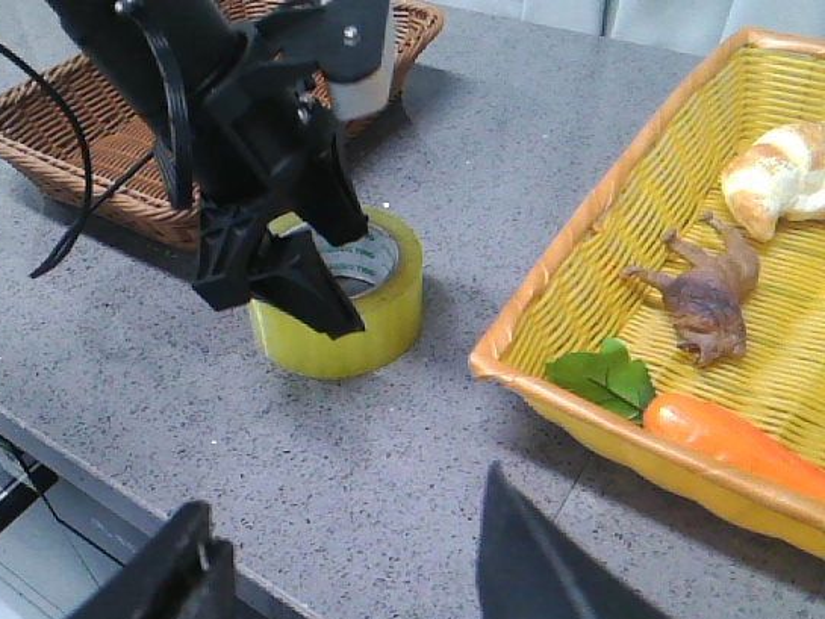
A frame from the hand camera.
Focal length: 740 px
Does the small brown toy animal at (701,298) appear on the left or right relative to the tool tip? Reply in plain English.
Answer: The small brown toy animal at (701,298)? right.
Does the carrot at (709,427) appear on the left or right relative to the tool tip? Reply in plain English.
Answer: The carrot at (709,427)? right.
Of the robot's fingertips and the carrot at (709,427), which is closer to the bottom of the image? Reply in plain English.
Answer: The robot's fingertips are closer to the bottom edge than the carrot at (709,427).
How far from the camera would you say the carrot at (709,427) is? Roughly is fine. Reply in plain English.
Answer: Approximately 35 cm.
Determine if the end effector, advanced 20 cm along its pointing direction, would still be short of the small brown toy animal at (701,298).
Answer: Yes
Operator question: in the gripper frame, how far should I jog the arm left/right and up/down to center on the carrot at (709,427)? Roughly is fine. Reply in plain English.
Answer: Go 17 cm right and 9 cm down.
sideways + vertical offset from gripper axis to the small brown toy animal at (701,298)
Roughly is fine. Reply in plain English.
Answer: Shift 19 cm right and 5 cm down.
